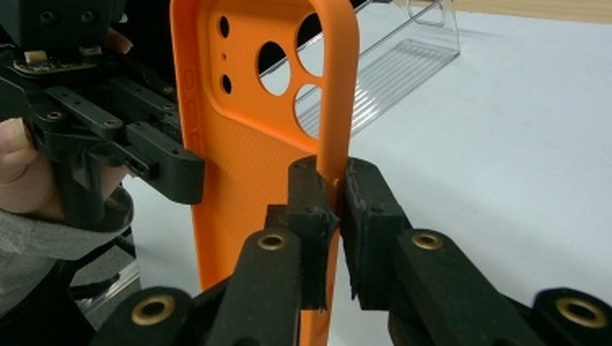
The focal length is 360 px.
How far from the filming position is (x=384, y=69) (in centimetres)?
43.0

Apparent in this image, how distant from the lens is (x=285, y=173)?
0.350 feet

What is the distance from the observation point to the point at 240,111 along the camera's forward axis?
0.117 m

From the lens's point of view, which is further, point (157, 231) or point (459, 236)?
point (157, 231)

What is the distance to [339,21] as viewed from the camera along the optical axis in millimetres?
71

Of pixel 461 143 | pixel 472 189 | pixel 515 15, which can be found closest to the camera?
pixel 472 189

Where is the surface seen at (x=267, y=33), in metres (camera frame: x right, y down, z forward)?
(-0.010, -0.038, 0.096)

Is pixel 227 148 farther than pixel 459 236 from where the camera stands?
No

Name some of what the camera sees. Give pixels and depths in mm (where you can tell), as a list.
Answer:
- case [241, 134]: 118 mm
- clear plastic package [401, 47]

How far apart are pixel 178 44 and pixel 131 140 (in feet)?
0.179

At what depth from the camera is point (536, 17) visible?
1.331ft

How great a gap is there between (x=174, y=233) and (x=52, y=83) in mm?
237

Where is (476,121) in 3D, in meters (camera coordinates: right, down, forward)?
(0.150, -0.046, 0.313)

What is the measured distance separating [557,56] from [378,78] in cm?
17.5

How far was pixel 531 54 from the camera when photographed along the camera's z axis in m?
0.342

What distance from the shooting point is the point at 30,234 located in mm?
232

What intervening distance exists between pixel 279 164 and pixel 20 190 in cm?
18.6

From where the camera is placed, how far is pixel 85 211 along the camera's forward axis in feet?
0.759
